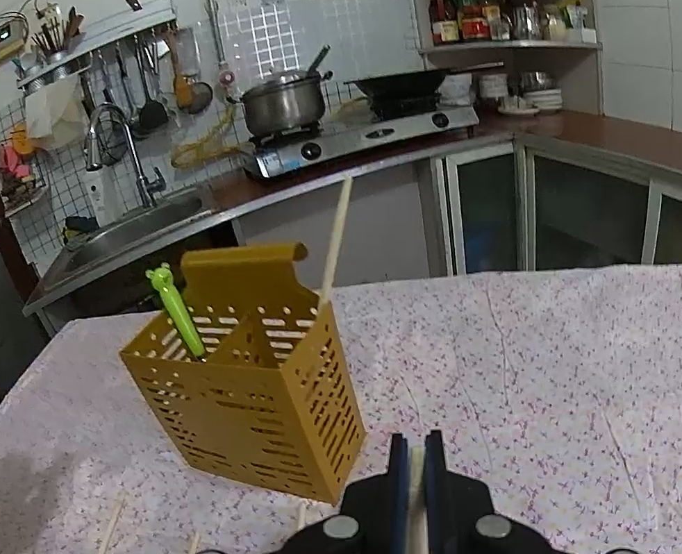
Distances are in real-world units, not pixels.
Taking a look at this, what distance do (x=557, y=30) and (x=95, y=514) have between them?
1.89 m

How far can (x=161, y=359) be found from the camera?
0.27 meters

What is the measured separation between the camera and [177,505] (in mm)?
308

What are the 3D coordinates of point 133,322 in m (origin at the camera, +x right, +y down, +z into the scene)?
(-0.338, 0.062, 0.632)

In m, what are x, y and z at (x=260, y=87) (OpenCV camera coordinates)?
(-0.249, -0.554, 1.154)

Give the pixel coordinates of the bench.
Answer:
(621, 432)

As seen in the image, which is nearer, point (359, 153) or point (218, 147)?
point (359, 153)

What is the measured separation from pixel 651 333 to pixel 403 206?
1005 millimetres

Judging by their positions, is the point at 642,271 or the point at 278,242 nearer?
the point at 642,271

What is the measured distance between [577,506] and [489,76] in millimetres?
1839

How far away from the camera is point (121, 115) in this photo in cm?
120.0

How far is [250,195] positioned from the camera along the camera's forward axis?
1105mm

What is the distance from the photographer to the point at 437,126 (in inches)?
49.12

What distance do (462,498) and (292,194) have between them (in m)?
1.04

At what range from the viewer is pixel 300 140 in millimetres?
1158

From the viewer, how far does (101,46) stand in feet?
3.69

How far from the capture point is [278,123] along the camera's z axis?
120.3 centimetres
